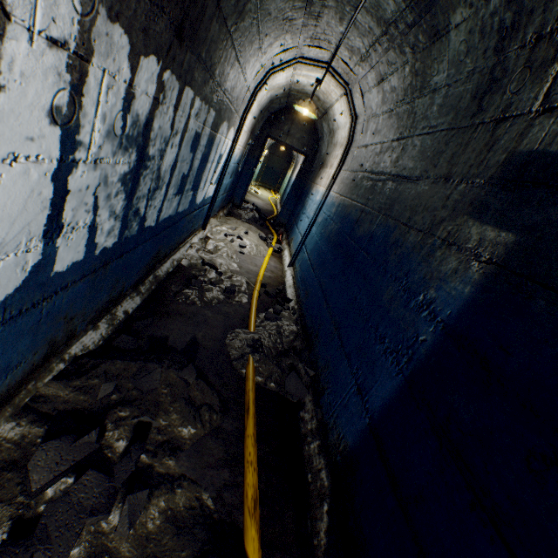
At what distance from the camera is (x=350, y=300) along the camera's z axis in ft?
7.54

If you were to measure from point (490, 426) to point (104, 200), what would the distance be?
1872mm

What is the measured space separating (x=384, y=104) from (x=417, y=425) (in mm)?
3286

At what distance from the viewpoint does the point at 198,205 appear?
12.1 feet

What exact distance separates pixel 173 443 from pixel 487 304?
171 cm

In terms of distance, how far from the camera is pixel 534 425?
83 centimetres

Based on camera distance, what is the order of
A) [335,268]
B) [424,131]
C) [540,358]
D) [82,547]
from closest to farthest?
[540,358]
[82,547]
[424,131]
[335,268]

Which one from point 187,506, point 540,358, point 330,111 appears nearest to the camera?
point 540,358

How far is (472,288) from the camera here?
1232 mm

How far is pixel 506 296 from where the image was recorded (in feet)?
3.51

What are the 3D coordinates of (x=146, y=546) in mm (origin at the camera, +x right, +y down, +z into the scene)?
(-548, 1108, 1157)

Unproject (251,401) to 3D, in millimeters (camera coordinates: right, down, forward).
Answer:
(-197, 878, 2000)

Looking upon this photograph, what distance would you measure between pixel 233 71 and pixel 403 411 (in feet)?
10.2

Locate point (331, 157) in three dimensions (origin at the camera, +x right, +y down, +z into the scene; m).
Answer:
(1.04, -2.40, 5.50)

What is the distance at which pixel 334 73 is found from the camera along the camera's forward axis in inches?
155

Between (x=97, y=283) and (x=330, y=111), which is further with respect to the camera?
(x=330, y=111)

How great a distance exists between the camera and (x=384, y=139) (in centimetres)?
299

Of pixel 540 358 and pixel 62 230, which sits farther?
pixel 62 230

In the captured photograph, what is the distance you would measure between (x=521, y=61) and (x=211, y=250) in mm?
3803

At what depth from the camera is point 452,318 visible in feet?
4.17

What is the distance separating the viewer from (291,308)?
143 inches

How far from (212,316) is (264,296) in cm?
111
